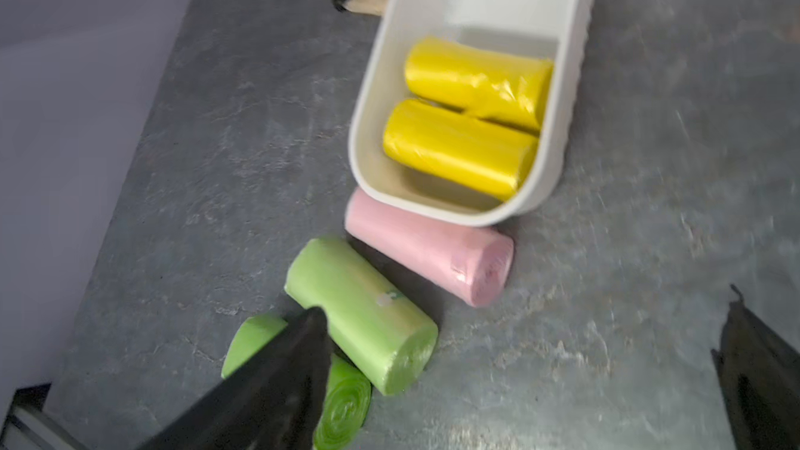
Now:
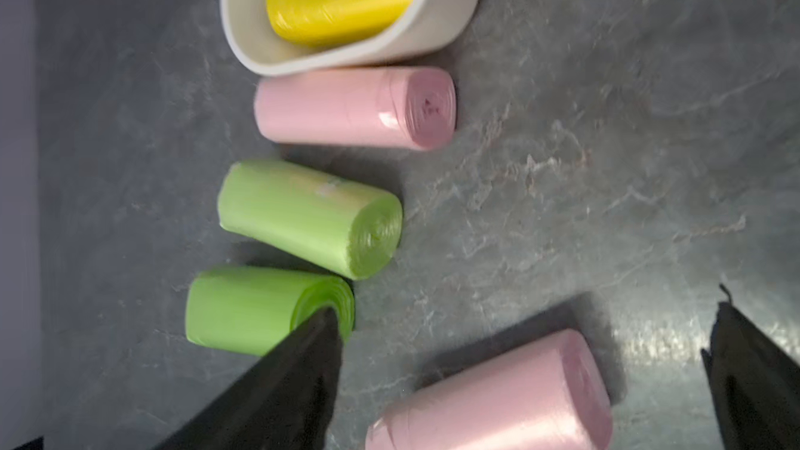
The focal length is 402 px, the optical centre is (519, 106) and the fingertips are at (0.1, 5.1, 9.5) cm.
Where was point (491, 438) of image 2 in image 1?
out of view
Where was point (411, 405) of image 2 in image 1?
out of view
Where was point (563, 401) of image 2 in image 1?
out of view
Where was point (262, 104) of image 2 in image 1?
[355, 205]
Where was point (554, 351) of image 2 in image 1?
out of view
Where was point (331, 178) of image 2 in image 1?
[388, 287]
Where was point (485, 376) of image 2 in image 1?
out of view
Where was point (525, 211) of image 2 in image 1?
[544, 391]
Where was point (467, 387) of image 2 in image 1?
out of view
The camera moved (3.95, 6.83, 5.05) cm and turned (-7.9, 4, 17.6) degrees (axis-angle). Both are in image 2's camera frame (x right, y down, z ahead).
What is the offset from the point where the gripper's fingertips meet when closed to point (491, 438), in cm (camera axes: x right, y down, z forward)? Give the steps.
In image 1: out of view, so can't triangulate
Depth ≈ 18.8 cm
Right of the camera ≈ -1.3 cm
Down from the camera ≈ 14.5 cm
Offset = (right, down, depth) - fingertips = (-1.3, 14.5, 18.8) - (0.1, 5.1, 9.5) = (-1.4, 9.4, 9.3) cm
Between the fingers? no
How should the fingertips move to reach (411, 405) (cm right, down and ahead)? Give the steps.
In image 1: out of view, so can't triangulate
Depth ≈ 21.3 cm
Right of the camera ≈ -5.8 cm
Down from the camera ≈ 14.8 cm
Offset = (right, down, depth) - fingertips = (-5.8, 14.8, 21.3) - (0.1, 5.1, 9.5) = (-5.9, 9.7, 11.8) cm
Between the fingers? no
